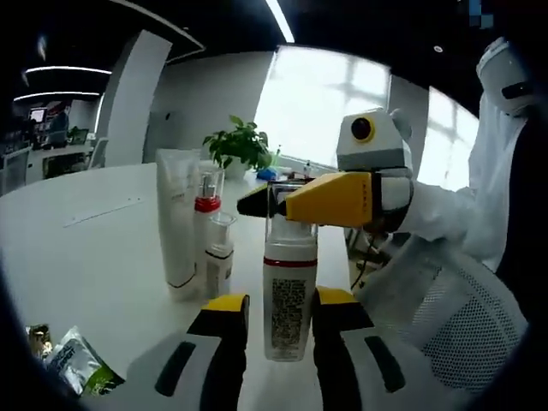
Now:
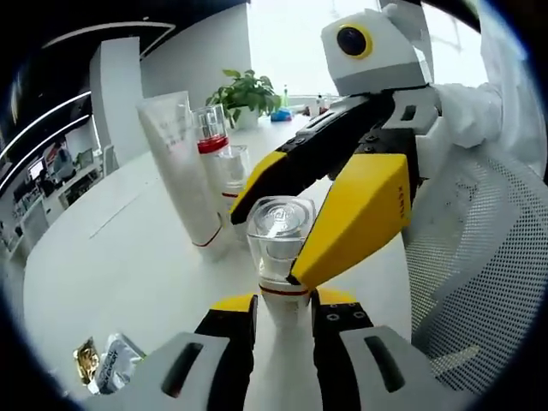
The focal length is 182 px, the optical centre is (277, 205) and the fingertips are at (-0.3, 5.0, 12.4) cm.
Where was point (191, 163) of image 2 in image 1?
[186, 216]
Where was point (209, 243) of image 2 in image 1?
[181, 286]
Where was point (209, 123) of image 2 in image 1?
[209, 185]
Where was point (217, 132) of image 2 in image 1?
[213, 194]
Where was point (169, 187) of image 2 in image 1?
[162, 229]
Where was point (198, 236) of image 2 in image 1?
[173, 278]
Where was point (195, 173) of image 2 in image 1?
[186, 225]
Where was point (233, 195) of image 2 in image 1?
[214, 255]
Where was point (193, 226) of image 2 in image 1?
[172, 268]
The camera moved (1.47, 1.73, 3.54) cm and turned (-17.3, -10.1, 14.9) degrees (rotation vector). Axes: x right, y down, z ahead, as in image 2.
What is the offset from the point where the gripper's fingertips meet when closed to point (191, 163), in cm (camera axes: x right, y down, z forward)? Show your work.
Match in image 1: (186, 216)
Lens distortion: small
Corrected for the turn = (186, 216) rotated by (17.3, 10.1, -14.9) degrees = (221, 180)
Disparity in x = 221 - 191 = 30 px
Pixels from centre = 221 - 277 = -56 px
Depth = (focal length · move right - pixels from centre · move ahead) / disparity = (182 · 1.47 - (-56) · 3.54) / 30 = (267.54 - (-198.24)) / 30 = 465.78 / 30 = 15.5 cm
Right of the camera ≈ -8.1 cm
Down from the camera ≈ -4.0 cm
Offset = (right, down, depth) - fingertips = (-8.1, -4.0, 15.5) - (-0.3, 5.0, 12.4) = (-7.8, -9.0, 3.1) cm
Between the fingers? no
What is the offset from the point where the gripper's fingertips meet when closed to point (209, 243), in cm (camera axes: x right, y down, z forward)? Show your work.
Match in image 1: (181, 286)
Lens distortion: too large to triangulate
Depth ≈ 18.8 cm
Right of the camera ≈ -7.5 cm
Down from the camera ≈ 4.2 cm
Offset = (right, down, depth) - fingertips = (-7.5, 4.2, 18.8) - (-0.3, 5.0, 12.4) = (-7.2, -0.8, 6.4) cm
Between the fingers? no
